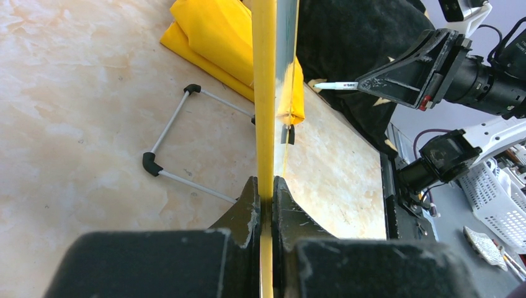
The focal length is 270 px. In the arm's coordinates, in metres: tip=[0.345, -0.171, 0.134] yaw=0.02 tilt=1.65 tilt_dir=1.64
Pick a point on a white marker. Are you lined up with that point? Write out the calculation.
White marker: pixel (338, 85)
Spot straight below the gripper: (189, 265)
Gap right in the image: about 0.123 m
Gap up in the image: about 0.230 m
Image right, in the arm's axes = (cos(yaw), sin(yaw)) = (cos(0.02), sin(0.02)) = (1.000, 0.020)
Image up, in the arm's axes = (-sin(yaw), cos(yaw)) = (-0.020, 1.000)
Move = gap right * image right + gap up * image up = 0.123 * (1.000, 0.020) + 0.230 * (-0.020, 1.000) = (0.118, 0.232) m
Goal = tip + move = (0.345, -0.171) + (0.118, 0.232) = (0.463, 0.061) m
Distance to move = sqrt(0.118^2 + 0.232^2) = 0.260 m
Lined up (within 0.02 m)? 0.260 >= 0.02, so no
